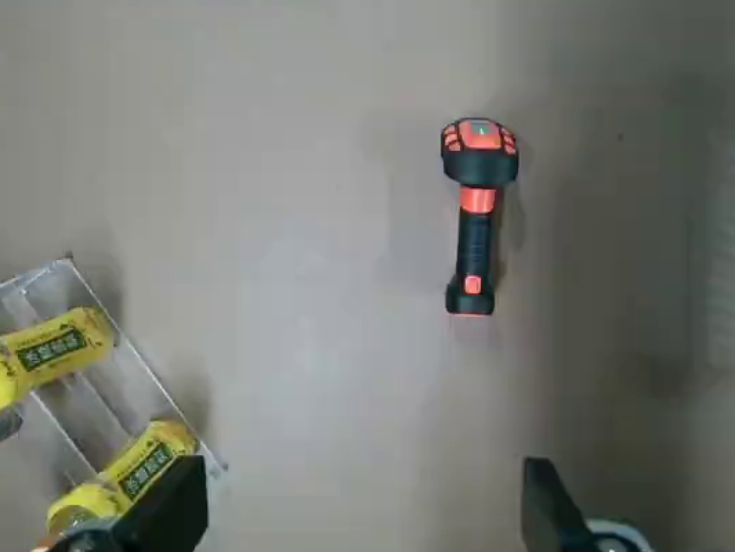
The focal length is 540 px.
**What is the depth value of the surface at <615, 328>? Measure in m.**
Estimated at 0.573 m.

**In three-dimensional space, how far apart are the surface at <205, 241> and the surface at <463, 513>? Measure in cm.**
It comes to 43.5 cm.

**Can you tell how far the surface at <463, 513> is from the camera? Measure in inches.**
I'd estimate 24.5 in.

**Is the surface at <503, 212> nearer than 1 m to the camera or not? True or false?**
true

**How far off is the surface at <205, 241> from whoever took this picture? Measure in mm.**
Its depth is about 604 mm.

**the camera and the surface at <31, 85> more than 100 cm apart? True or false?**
false

